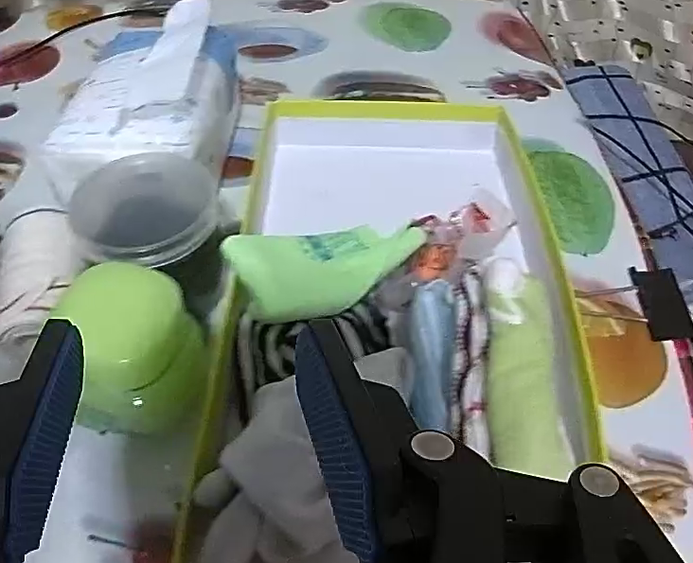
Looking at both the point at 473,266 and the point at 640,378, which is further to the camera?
the point at 640,378

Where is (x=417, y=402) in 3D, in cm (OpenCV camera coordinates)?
(2.9, 4.6, 22.1)

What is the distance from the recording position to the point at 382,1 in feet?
1.739

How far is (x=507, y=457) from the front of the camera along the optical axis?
18.8cm

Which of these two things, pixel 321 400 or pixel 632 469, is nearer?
pixel 321 400

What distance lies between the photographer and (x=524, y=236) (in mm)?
315

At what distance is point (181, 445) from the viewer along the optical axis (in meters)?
0.234

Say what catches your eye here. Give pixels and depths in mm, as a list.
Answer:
- green-rimmed box (553,255): 274 mm

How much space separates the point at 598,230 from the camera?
1.081 ft

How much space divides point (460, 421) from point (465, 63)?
0.333 m

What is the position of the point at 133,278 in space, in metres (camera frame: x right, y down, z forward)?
(-0.081, 0.000, 0.214)

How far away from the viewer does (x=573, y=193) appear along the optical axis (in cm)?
34.9

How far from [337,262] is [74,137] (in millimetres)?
150

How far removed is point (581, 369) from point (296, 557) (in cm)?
13.4

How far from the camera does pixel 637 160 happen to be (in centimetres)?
64.5

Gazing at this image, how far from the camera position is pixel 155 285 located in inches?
8.37

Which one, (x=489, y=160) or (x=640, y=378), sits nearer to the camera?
(x=640, y=378)

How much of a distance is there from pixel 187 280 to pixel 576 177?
0.841 feet
